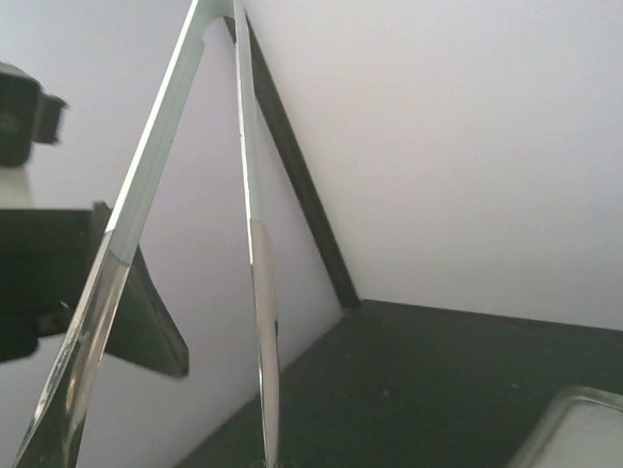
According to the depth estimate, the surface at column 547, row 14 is 18.9 in from the camera.
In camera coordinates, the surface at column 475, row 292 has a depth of 28.1 in.
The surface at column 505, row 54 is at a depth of 20.7 in.
